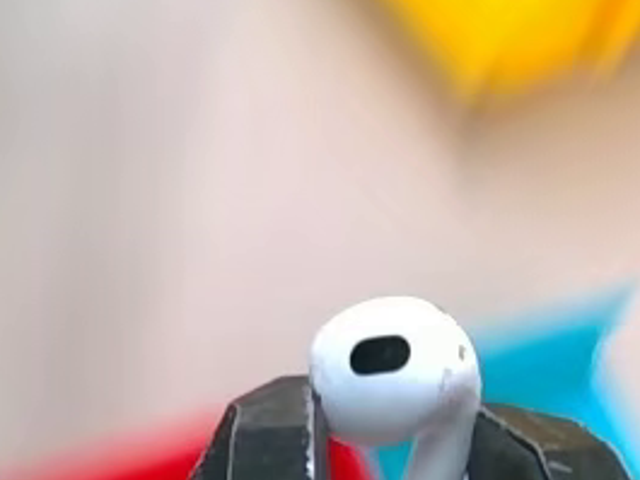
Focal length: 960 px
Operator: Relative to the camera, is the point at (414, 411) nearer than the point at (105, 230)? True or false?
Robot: true
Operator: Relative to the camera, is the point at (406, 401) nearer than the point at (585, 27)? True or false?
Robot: true
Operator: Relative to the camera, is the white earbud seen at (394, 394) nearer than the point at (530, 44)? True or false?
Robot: true
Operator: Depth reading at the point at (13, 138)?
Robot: 0.233 m
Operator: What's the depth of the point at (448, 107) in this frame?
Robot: 0.248 m
